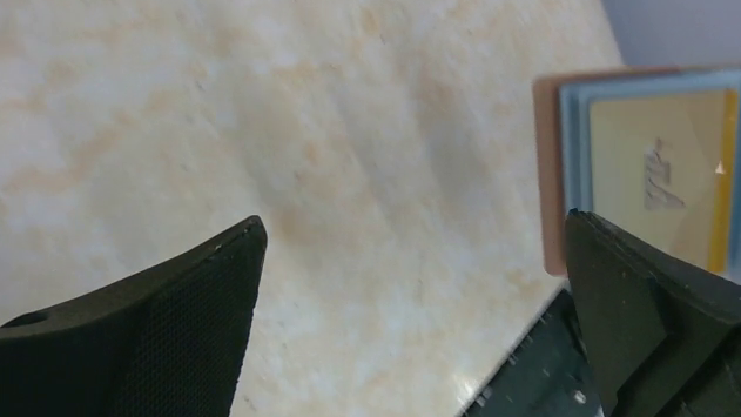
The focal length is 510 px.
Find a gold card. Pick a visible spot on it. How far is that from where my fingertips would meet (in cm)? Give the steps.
Where the fingertips would meet: at (421, 224), depth ≈ 14.9 cm
Gold card: at (660, 135), depth ≈ 20.1 cm
Ahead = object depth − fingertip depth = 20.1 − 14.9 = 5.2 cm
Right of the fingertips ≈ 9.5 cm
Down from the fingertips ≈ -2.8 cm
Total distance = √(ahead² + right² + down²) = √(5.2² + 9.5² + (-2.8)²) = 11.2 cm
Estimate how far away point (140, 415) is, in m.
0.078
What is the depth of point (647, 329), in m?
0.096
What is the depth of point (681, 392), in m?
0.084
